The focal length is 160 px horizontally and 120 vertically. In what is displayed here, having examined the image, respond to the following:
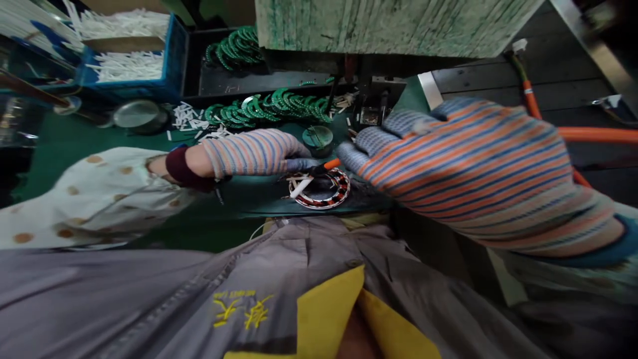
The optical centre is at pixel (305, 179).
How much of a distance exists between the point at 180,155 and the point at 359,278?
0.777 ft

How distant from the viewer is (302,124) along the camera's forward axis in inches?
16.26

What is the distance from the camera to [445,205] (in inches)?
3.54

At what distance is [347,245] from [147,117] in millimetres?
566

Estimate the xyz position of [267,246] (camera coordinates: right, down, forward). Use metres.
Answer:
(-0.055, 0.130, 0.231)

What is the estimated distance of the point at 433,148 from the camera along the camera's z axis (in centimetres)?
8.3

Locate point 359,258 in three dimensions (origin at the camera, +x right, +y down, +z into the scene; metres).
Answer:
(0.074, 0.144, 0.218)

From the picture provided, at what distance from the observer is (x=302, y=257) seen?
0.701 feet

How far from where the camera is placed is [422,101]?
0.387 metres

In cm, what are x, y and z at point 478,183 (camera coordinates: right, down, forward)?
(8.6, 0.3, 7.9)

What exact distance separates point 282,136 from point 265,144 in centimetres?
2.6

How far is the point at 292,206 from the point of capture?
356 millimetres

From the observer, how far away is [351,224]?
1.453ft

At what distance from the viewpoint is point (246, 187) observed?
1.202 feet

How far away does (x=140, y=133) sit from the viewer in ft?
1.294
